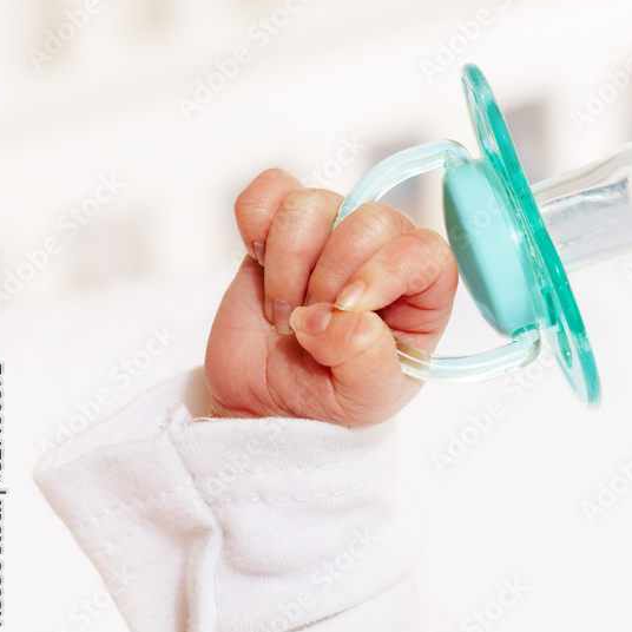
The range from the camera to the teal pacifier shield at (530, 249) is 21cm.
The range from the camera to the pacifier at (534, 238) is 21cm.
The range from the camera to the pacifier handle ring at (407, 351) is 23cm.
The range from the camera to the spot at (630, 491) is 34cm.
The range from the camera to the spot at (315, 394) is 24cm.
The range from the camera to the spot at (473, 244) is 22cm.
